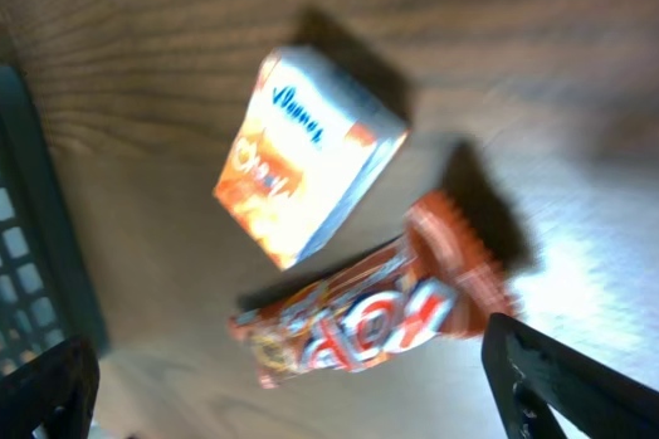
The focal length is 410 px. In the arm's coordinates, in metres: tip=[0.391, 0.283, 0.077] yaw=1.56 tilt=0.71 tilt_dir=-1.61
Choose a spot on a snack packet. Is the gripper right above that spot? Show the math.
Snack packet: pixel (423, 289)
Going straight down, the gripper lands at: (394, 262)
Gap right in the picture ≈ 0.012 m
Gap up in the picture ≈ -0.003 m
Picture right, in the arm's axes = (cos(yaw), sin(yaw)) = (cos(1.56), sin(1.56)) = (0.011, 1.000)
Picture up, in the arm's axes = (-sin(yaw), cos(yaw)) = (-1.000, 0.011)
Move = gap right × picture right + gap up × picture up = 0.012 × (0.011, 1.000) + (-0.003) × (-1.000, 0.011) = (0.003, 0.012) m
Target = tip + move = (0.391, 0.283) + (0.003, 0.012) = (0.394, 0.295) m
Distance to move = √(0.003² + 0.012²) = 0.012 m
Lined up (within 0.02 m)? 0.012 < 0.02, so yes
